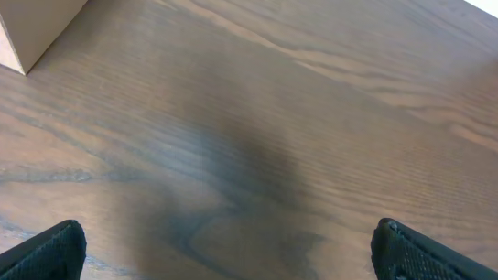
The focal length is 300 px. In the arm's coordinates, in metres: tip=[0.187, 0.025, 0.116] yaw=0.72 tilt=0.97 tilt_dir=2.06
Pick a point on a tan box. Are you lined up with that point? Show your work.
Tan box: pixel (31, 8)
Spot straight below the gripper: (165, 271)
Offset right in the image: about -0.116 m
Offset up in the image: about 0.156 m
Image right, in the arm's axes = (cos(yaw), sin(yaw)) = (cos(0.72), sin(0.72)) = (0.752, 0.659)
Image up, in the arm's axes = (-sin(yaw), cos(yaw)) = (-0.659, 0.752)
Move = offset right * image right + offset up * image up = -0.116 * (0.752, 0.659) + 0.156 * (-0.659, 0.752) = (-0.190, 0.041) m
Goal = tip + move = (0.187, 0.025) + (-0.190, 0.041) = (-0.003, 0.066) m
Distance to move = sqrt((-0.190)^2 + 0.041^2) = 0.194 m
Lined up (within 0.02 m)? 0.194 >= 0.02, so no
